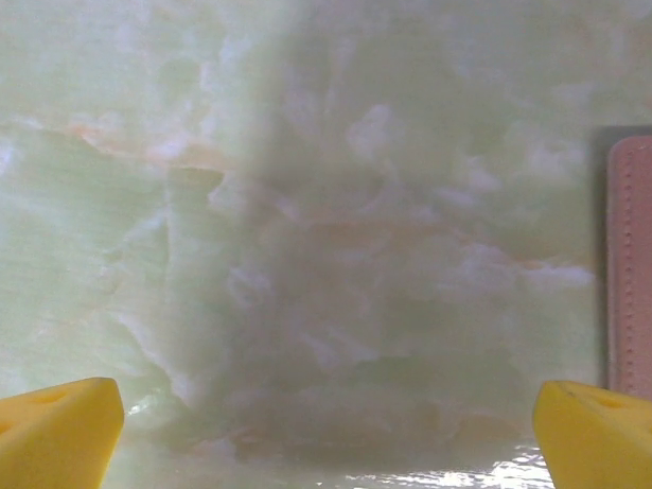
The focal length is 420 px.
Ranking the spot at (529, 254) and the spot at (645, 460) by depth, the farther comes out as the spot at (529, 254).
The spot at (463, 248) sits 4.4 inches from the camera.
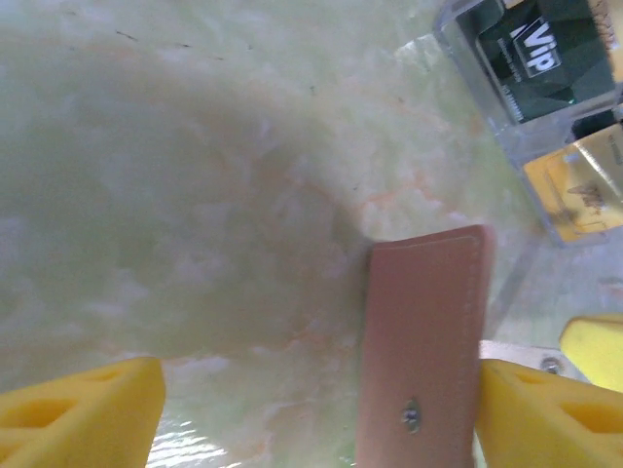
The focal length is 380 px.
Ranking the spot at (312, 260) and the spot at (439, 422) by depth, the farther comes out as the spot at (312, 260).
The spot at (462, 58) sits 8.4 inches from the camera.
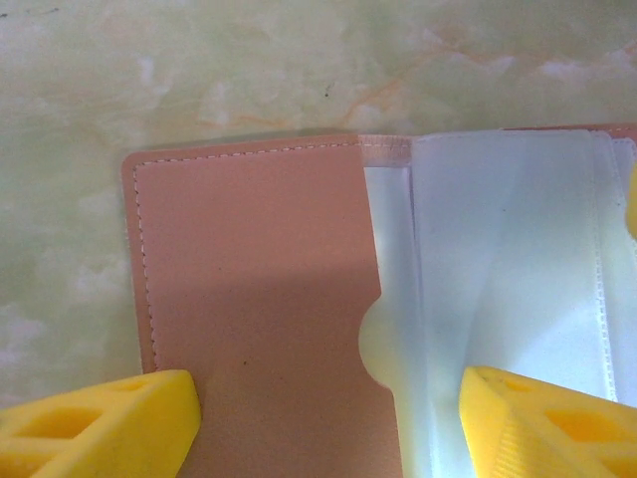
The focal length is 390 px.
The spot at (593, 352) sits 4.3 inches from the camera.
